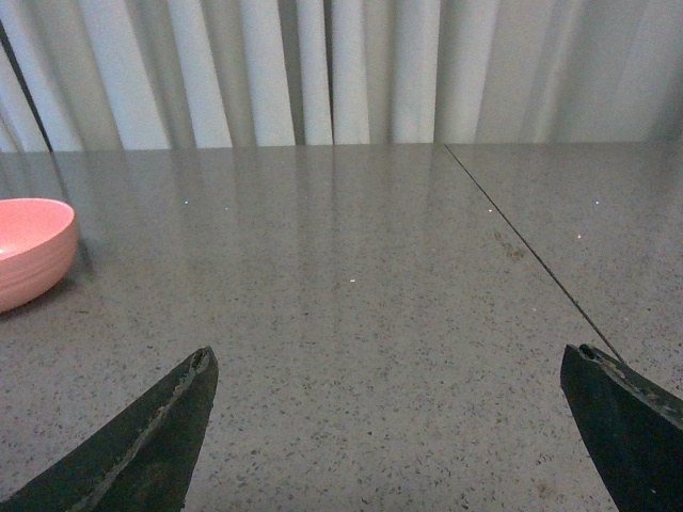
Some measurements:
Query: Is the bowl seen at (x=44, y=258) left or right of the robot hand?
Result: left
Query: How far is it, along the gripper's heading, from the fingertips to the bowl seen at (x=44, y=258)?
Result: 19.0 cm
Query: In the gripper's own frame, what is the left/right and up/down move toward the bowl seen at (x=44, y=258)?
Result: left 22.6 cm, down 8.3 cm
